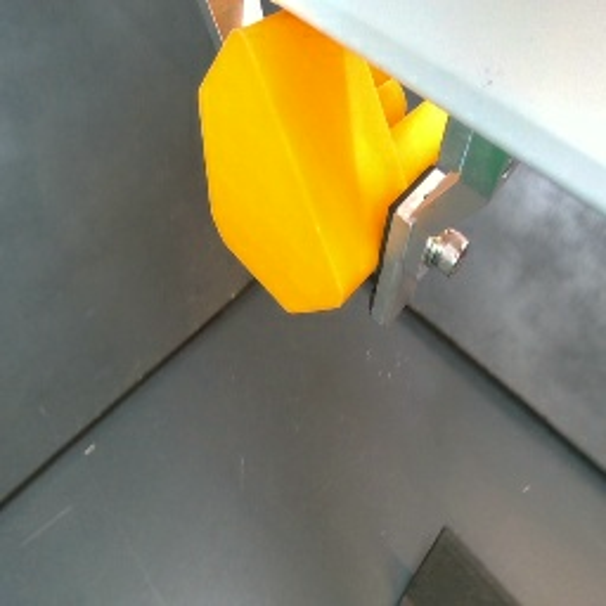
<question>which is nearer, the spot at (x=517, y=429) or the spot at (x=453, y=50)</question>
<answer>spot at (x=453, y=50)</answer>
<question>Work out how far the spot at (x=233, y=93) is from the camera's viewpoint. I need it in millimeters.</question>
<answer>115</answer>
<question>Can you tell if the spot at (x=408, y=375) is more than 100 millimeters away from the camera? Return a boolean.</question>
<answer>True</answer>
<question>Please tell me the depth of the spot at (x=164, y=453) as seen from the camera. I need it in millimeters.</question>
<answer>259</answer>
